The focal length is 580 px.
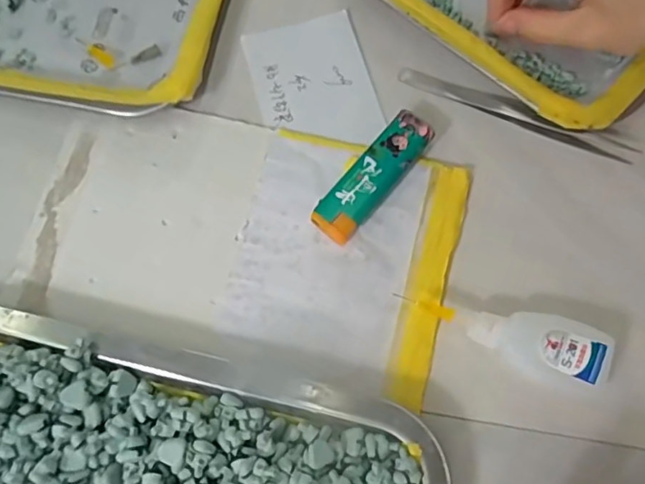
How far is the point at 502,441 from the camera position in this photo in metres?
0.266

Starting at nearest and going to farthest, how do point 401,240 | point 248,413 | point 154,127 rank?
point 248,413, point 401,240, point 154,127

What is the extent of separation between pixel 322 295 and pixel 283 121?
0.340 feet

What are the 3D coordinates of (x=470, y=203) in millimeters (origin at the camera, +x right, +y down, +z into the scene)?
(80, -20, 307)

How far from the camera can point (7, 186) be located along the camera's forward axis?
1.056 ft

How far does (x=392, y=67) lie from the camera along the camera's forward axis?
1.115 ft

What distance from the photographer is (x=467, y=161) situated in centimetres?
31.5

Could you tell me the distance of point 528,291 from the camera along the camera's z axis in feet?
0.951

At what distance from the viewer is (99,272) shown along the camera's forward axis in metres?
0.299

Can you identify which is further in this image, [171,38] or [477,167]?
[171,38]

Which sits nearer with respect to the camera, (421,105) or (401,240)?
(401,240)

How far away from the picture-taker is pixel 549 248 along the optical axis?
11.76 inches

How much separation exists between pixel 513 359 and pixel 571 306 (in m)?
0.049

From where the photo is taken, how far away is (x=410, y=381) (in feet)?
0.903

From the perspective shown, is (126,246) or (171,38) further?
(171,38)

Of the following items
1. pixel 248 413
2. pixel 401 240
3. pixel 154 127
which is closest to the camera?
pixel 248 413

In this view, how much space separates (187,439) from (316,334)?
0.253 ft

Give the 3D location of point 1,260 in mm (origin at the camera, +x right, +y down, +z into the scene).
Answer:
(-164, 11, 306)

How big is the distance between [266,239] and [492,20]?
7.02 inches

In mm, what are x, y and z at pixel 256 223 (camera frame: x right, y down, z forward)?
(-34, -9, 304)

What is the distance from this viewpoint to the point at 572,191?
310 mm

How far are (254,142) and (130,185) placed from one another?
0.227 feet

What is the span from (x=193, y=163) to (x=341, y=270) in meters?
0.100
